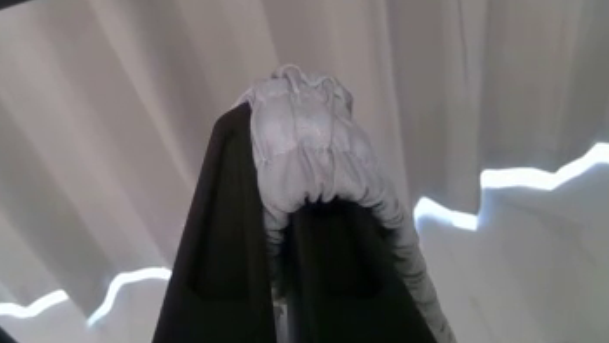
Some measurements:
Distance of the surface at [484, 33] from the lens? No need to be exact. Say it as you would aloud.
four feet
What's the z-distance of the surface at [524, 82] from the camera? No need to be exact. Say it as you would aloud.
four feet
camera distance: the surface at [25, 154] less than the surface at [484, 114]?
yes
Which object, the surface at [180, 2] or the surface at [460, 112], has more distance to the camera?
the surface at [460, 112]
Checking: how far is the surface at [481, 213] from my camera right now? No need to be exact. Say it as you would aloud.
five feet
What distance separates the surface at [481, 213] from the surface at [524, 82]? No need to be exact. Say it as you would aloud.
one foot
